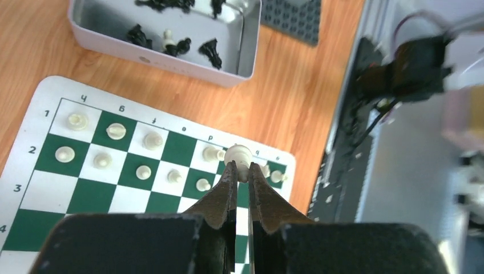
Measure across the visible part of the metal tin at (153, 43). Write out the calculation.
Physical size: about 19.6 cm
Edges: (79, 43), (257, 43)
Apparent size = 257 - 79 = 178 px
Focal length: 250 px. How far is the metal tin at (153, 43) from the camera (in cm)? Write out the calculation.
Distance = focal length * physical size / apparent size = 250 * 19.6 / 178 = 27.5 cm
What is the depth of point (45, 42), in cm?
24.3
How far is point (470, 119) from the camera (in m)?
0.599
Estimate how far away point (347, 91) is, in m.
0.455
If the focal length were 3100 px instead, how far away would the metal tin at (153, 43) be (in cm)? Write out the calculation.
Distance = focal length * physical size / apparent size = 3100 * 19.6 / 178 = 341.3 cm
